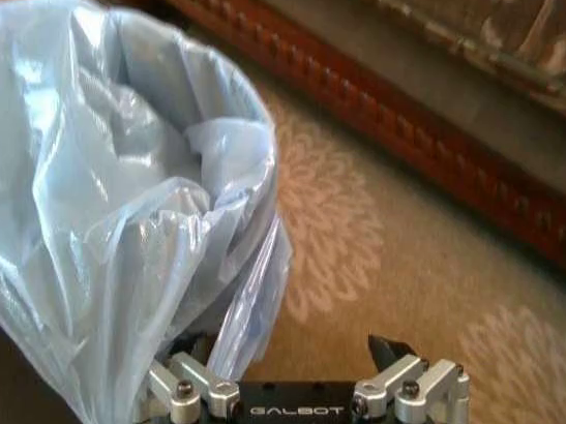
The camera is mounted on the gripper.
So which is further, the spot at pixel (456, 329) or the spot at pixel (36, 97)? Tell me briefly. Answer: The spot at pixel (456, 329) is further.
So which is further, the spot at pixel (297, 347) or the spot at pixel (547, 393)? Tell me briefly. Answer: The spot at pixel (547, 393) is further.
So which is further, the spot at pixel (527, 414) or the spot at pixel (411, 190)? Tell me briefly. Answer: The spot at pixel (411, 190) is further.
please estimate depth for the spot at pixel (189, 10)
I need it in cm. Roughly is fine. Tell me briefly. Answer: Maybe 74 centimetres.
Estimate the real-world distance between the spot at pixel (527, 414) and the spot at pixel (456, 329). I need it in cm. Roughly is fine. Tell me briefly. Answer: 13 centimetres
